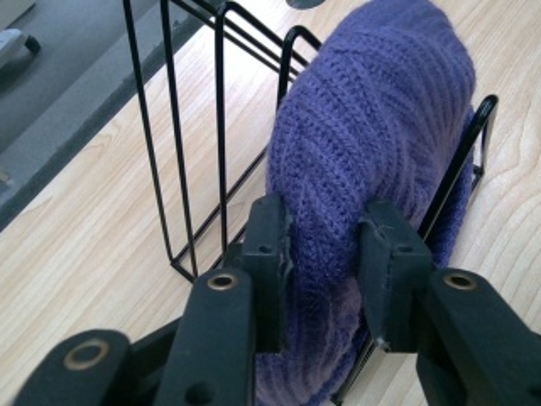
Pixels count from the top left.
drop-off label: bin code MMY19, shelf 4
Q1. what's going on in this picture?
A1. a robot gripper is closed around a purple knitted item beside a black wire rack on a light wood surface.

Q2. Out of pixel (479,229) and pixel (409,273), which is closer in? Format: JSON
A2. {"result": "pixel (409,273)"}

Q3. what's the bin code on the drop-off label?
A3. it's MMY19

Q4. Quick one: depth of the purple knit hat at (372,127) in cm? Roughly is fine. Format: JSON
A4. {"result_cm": 10}

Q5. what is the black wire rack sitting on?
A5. it's sitting on a light wood-look surface.

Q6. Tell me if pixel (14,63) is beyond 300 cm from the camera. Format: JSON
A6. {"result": false}

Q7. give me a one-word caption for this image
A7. gripping

